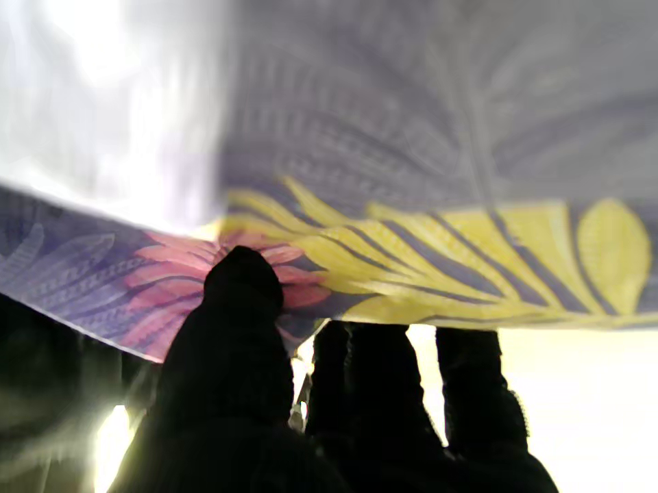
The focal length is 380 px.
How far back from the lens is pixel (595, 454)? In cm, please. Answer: 49.4 cm
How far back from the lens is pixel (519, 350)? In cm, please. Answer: 58.9 cm
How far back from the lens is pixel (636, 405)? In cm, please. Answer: 45.8 cm
